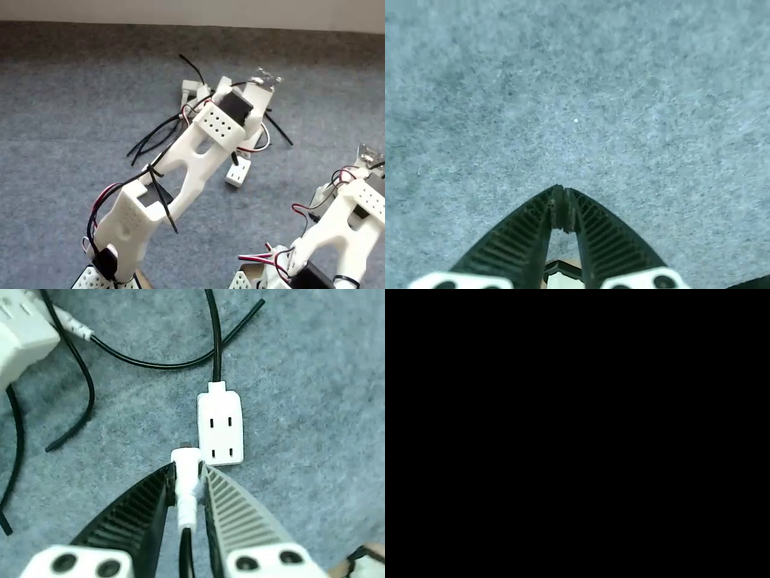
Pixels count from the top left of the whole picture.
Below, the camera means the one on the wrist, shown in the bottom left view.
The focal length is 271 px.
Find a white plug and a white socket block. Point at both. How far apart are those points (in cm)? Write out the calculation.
White plug: pixel (186, 491), depth ≈ 12.6 cm
White socket block: pixel (221, 430), depth ≈ 18.4 cm
Offset across the image ≈ 3.6 cm
Depth offset = 18.4 - 12.6 = 5.8 cm
Straight-line distance = sqrt(offset across the image^2 + depth offset^2) = sqrt(3.6^2 + 5.8^2) = 6.8 cm
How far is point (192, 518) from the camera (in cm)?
11.8
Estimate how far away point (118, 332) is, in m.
0.184
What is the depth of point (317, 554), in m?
0.233
